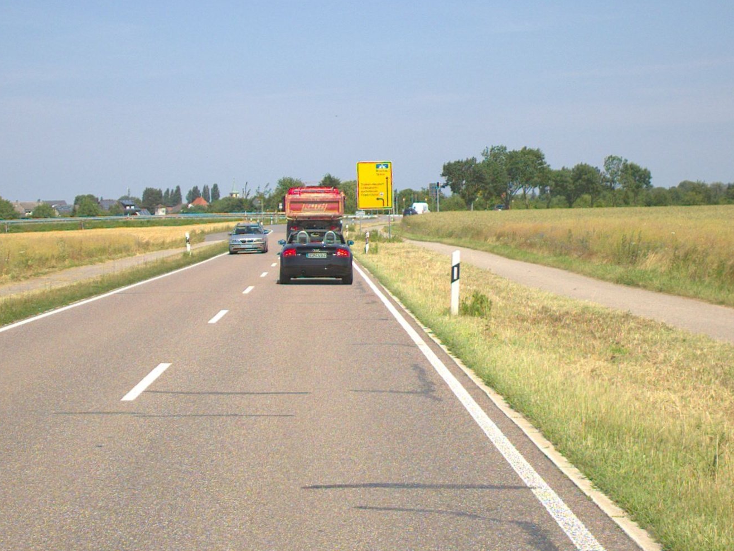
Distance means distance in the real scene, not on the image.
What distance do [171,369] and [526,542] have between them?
10559 millimetres

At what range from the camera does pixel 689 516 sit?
9.67 m

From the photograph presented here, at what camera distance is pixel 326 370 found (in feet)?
63.5

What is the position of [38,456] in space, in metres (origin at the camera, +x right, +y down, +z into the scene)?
(-2.10, 1.15, 12.23)

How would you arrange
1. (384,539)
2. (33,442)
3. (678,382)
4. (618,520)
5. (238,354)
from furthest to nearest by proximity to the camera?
(238,354) > (678,382) > (33,442) > (618,520) > (384,539)

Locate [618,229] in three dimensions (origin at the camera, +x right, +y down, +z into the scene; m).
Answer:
(8.83, -1.61, 67.21)

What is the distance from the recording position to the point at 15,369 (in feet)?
62.8

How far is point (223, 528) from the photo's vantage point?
9433 mm

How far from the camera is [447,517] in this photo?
9843 millimetres

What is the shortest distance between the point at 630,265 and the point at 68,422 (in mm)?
40145

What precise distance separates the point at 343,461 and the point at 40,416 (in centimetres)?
356

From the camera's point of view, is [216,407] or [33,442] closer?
[33,442]

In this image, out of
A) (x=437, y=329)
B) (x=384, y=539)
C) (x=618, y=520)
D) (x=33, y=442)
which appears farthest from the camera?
(x=437, y=329)

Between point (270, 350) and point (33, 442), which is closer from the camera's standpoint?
point (33, 442)

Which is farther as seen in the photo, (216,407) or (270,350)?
(270,350)

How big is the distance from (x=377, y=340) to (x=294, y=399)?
807 cm

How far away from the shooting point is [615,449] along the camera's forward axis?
1242 cm

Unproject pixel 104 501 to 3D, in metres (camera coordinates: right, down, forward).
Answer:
(-1.43, 1.22, 10.43)

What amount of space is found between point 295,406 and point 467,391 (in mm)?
2395

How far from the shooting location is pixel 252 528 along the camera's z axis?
9.46 meters

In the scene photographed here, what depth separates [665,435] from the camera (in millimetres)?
13143

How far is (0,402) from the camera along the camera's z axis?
1563cm

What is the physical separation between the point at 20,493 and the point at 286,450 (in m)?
2.48
